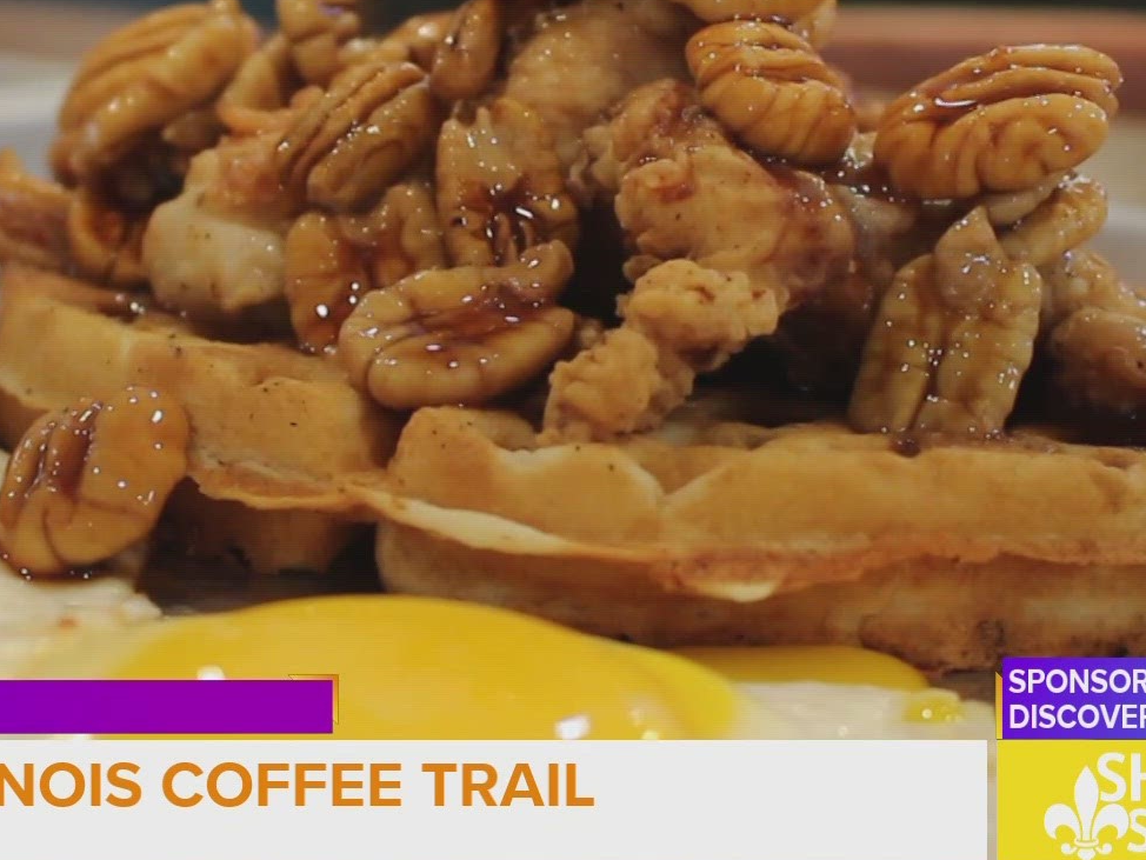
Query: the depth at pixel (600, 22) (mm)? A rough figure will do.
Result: Roughly 351 millimeters.
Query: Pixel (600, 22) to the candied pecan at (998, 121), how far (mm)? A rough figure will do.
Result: Approximately 50 millimeters.
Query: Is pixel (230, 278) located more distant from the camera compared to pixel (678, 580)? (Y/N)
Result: Y
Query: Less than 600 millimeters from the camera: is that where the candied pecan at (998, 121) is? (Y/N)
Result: Y
